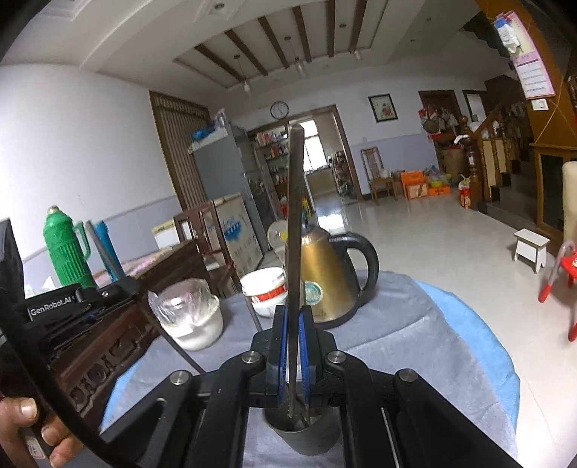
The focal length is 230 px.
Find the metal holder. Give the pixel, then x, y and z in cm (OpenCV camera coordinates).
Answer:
(303, 433), at (1.7, 21.7, 18.3)

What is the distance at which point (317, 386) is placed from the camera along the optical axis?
0.07m

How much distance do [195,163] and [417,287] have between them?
3.09 m

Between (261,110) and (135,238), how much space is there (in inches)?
142.94

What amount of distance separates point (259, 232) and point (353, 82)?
3.51 meters

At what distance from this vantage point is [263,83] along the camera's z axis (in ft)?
11.71

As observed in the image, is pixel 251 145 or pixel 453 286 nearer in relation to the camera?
pixel 453 286

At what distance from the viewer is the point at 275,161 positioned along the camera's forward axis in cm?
459.8

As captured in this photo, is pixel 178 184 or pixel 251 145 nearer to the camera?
pixel 178 184

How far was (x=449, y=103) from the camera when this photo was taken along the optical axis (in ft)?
11.45

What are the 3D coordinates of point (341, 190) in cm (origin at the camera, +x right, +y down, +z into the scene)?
(115.7, -96.0, 493.3)

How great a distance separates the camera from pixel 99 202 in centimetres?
136.8

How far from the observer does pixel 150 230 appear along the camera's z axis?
6.325ft

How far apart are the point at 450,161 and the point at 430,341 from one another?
4654 millimetres

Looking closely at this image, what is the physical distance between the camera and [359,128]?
13.312ft

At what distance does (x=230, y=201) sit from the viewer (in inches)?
92.82

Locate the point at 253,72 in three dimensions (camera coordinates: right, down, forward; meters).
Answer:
(-0.569, -2.667, 3.086)

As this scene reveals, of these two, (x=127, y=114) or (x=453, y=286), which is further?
(x=127, y=114)
